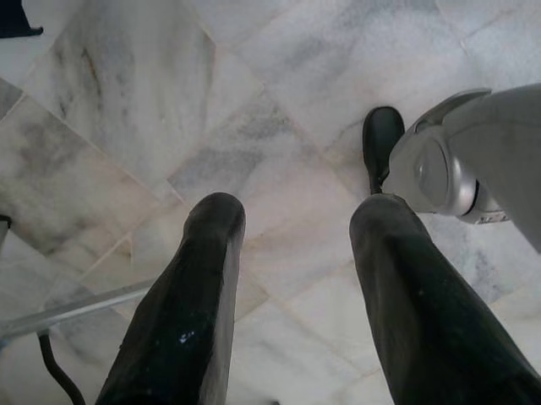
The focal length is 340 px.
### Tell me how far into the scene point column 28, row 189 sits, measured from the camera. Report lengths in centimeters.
Roughly 67.1 centimeters.

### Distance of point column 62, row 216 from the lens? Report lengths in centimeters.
Roughly 68.2 centimeters.

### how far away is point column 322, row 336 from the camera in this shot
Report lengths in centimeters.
Roughly 70.2 centimeters.

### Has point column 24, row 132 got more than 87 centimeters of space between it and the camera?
Nope.

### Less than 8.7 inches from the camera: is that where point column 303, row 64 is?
Nope.

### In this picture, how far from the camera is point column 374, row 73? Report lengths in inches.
Roughly 20.9 inches.

